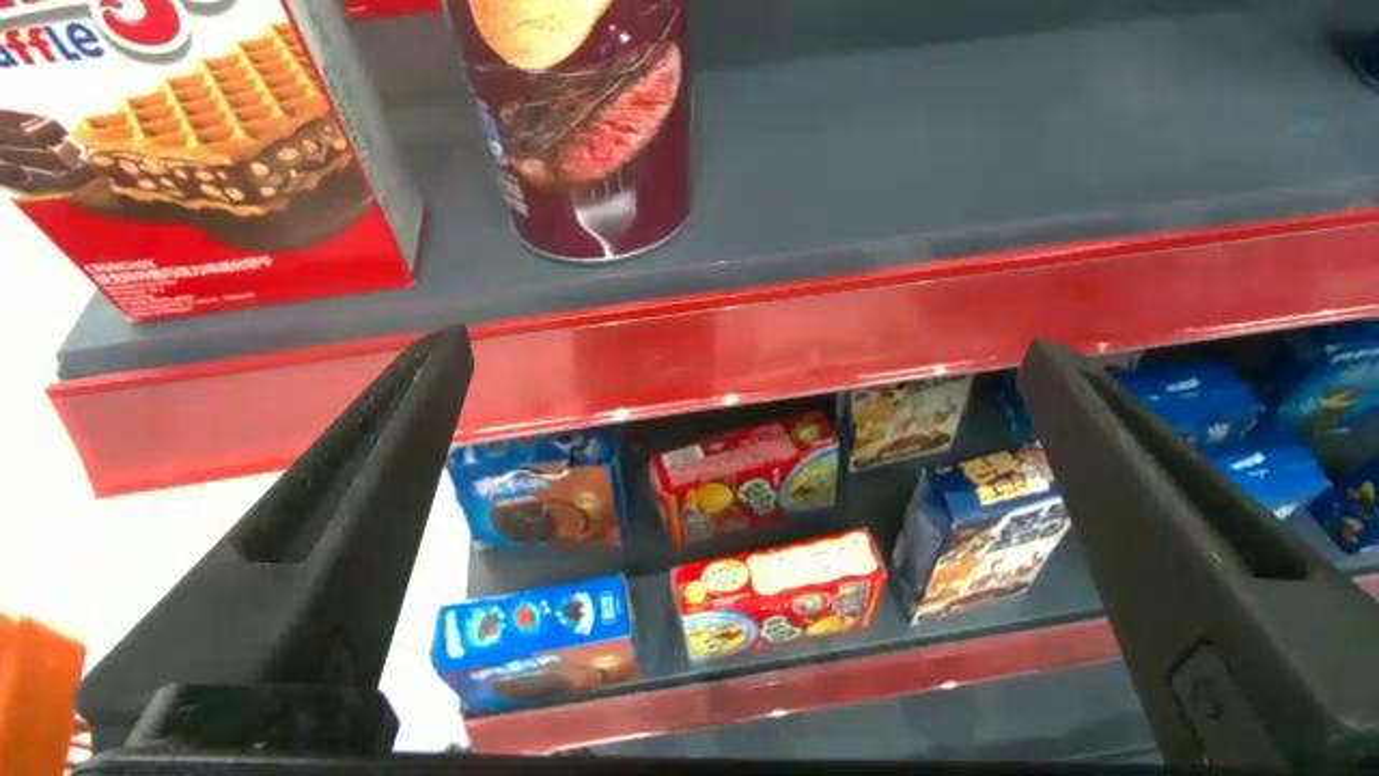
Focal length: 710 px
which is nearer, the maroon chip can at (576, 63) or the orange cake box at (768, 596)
maroon chip can

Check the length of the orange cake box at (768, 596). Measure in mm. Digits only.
133

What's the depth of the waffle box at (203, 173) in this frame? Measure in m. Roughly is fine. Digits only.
0.17

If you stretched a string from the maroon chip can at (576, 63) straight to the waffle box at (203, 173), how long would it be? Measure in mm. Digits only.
96

